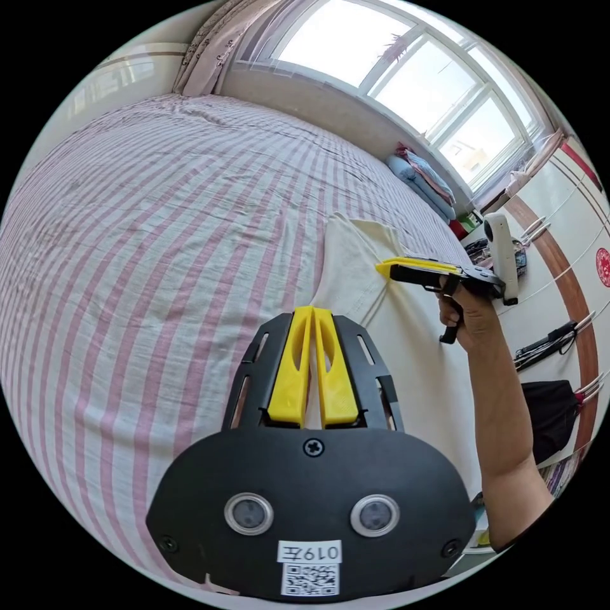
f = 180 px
Estimate the camera's range to the surface at (426, 419). Use m. Tell me briefly.
Depth: 0.262 m.
From where this photo was taken, how far away is the surface at (169, 349) (m)? Answer in a sentence.
Its depth is about 0.170 m.
Calculate the distance from the surface at (368, 186) to the surface at (426, 419). Use m. Answer in a sentence.
The distance is about 0.906 m.
Give an estimate of the distance between the surface at (372, 161) and the surface at (169, 349). Use m. Answer in a sentence.
That's roughly 1.762 m.
